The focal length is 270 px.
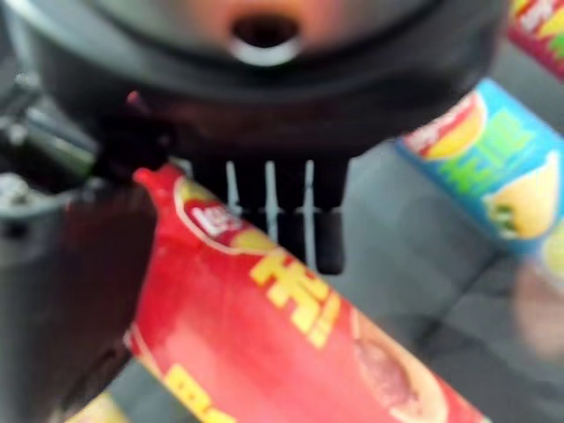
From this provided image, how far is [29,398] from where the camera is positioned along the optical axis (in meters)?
0.060

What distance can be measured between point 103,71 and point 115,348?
7.0 cm

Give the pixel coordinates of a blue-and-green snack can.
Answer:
[493, 168]

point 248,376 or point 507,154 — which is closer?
point 248,376

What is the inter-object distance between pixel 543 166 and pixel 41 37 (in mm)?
205

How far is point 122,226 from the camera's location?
0.063 metres

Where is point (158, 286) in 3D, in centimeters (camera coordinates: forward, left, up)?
(8.0, 3.7, -2.0)

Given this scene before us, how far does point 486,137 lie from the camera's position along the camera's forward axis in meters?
0.148

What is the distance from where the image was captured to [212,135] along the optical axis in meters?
0.065

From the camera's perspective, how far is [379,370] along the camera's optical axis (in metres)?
0.076

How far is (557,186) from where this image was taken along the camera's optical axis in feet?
0.457

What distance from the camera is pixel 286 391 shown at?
0.241 ft

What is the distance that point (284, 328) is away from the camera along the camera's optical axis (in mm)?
77

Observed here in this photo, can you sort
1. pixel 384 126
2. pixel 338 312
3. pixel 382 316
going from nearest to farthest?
1. pixel 384 126
2. pixel 338 312
3. pixel 382 316

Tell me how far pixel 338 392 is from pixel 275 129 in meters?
0.071

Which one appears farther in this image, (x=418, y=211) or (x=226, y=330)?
(x=418, y=211)

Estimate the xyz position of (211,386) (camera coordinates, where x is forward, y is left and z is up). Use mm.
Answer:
(76, 20, -48)

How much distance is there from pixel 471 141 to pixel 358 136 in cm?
12.7
